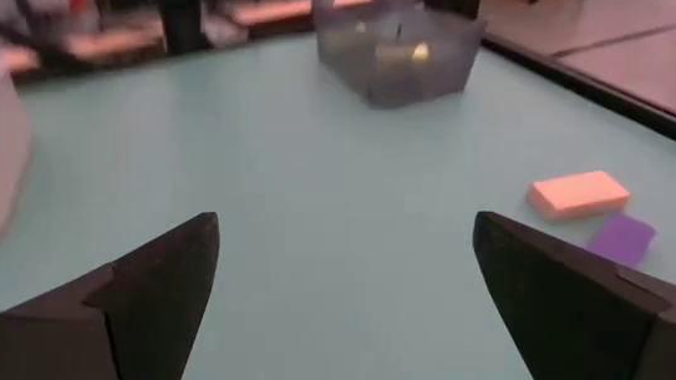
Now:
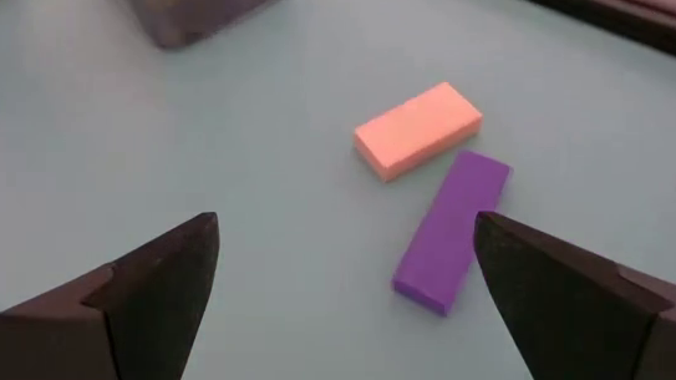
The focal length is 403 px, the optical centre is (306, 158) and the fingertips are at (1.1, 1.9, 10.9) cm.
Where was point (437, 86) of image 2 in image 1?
[594, 171]
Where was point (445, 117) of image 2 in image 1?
[602, 189]
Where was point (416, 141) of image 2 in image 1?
[580, 199]
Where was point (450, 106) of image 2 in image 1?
[605, 184]
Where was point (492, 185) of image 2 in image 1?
[639, 240]
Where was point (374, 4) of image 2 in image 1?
[536, 112]
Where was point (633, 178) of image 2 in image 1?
out of view
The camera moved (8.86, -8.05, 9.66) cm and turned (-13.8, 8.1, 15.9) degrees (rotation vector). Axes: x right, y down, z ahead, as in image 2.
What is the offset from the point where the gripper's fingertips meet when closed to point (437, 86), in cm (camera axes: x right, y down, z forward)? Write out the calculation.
Match in image 1: (594, 171)
Lens distortion: small
Without the rotation = (594, 171) rotated by (13.8, -8.1, -15.9) degrees = (506, 7)
Parallax in y = 7 - 86 = -79 px
Pixels from centre = 7 - 158 = -151 px
Depth = (focal length * move down - pixels from centre * move ahead) / parallax = (403 * (-8.05) - (-151) * 9.66) / (-79) = (-3244.15 - (-1458.66)) / (-79) = -1785.49 / (-79) = 22.6 cm
Right of the camera = (x - centre x) * depth / focal length = (437 - 306) * 22.6 / 403 = 7.3 cm
Down from the camera = (y - centre y) * depth / focal length = (86 - 158) * 22.6 / 403 = -4.0 cm
From the fingertips = (right, down, depth) - fingertips = (7.3, -4.0, 22.6) - (1.1, 1.9, 10.9) = (6.2, -5.9, 11.7) cm
Between the fingers? no
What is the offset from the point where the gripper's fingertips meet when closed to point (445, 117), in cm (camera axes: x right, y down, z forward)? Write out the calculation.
Match in image 1: (602, 189)
Lens distortion: small
Without the rotation = (602, 189) rotated by (13.8, -8.1, -15.9) degrees = (515, 23)
Parallax in y = 23 - 117 = -94 px
Pixels from centre = 23 - 158 = -135 px
Depth = (focal length * move down - pixels from centre * move ahead) / parallax = (403 * (-8.05) - (-135) * 9.66) / (-94) = (-3244.15 - (-1304.1)) / (-94) = -1940.05 / (-94) = 20.6 cm
Right of the camera = (x - centre x) * depth / focal length = (445 - 306) * 20.6 / 403 = 7.1 cm
Down from the camera = (y - centre y) * depth / focal length = (117 - 158) * 20.6 / 403 = -2.1 cm
From the fingertips = (right, down, depth) - fingertips = (7.1, -2.1, 20.6) - (1.1, 1.9, 10.9) = (6.0, -4.0, 9.7) cm
Between the fingers? no
